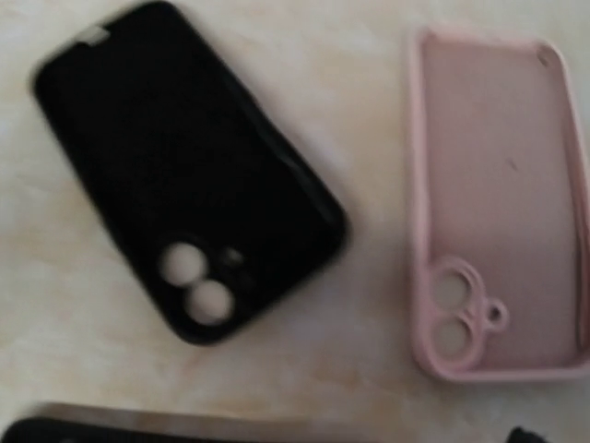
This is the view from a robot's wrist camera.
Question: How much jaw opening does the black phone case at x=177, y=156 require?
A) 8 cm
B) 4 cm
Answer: A

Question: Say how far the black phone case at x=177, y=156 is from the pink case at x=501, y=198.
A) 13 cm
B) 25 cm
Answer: A

